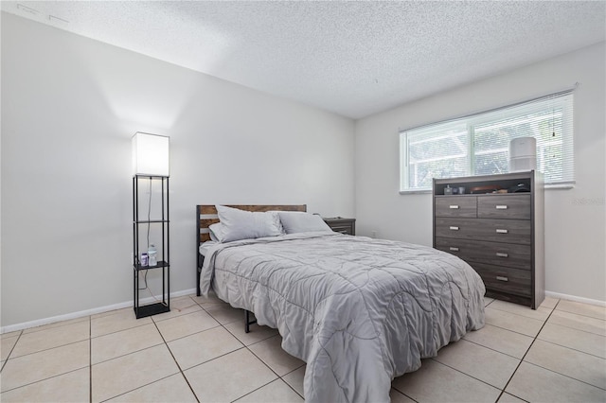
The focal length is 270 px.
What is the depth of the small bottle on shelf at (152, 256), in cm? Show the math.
Edge pixels: (152, 244), (153, 266)
True size ≈ 21.0 cm
Apparent size = √((153 - 152)² + (266 - 244)²) = 22 px
Distance = focal length × true size / apparent size = 270 × 21.0 / 22 = 257.7 cm
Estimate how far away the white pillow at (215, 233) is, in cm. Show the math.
Edge pixels: (216, 222), (216, 242)
True size ≈ 20.9 cm
Apparent size = 242 - 222 = 20 px
Distance = focal length × true size / apparent size = 270 × 20.9 / 20 = 282.1 cm
